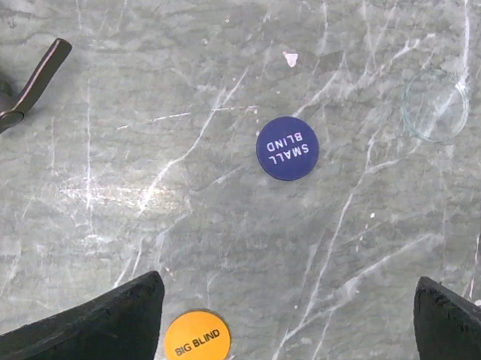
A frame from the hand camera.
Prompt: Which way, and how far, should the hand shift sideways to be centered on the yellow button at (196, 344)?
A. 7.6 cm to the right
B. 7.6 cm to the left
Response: B

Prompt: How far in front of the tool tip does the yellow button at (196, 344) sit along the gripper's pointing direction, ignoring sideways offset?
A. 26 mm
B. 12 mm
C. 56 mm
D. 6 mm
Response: C

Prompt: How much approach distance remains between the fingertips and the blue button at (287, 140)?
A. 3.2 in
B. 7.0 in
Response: B

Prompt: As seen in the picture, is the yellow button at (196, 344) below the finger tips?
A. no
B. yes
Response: B

